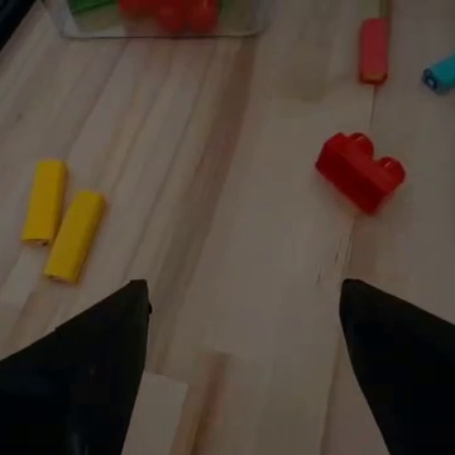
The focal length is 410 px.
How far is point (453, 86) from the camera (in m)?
0.382
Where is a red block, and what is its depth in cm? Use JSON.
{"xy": [367, 177], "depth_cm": 30.8}
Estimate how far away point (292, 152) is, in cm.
35.9
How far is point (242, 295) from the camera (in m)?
0.305
